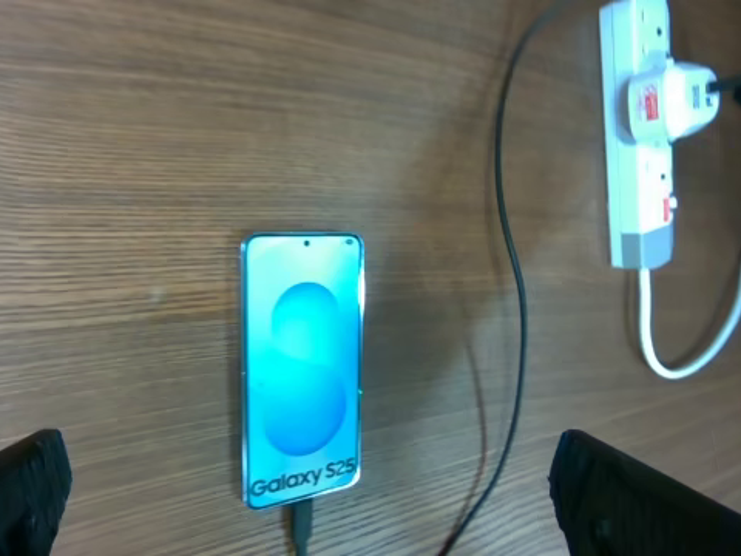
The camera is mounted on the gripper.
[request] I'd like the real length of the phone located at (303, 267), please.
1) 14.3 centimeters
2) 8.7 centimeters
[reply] 1
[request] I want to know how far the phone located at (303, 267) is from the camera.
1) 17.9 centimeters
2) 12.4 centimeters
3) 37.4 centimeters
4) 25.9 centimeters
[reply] 4
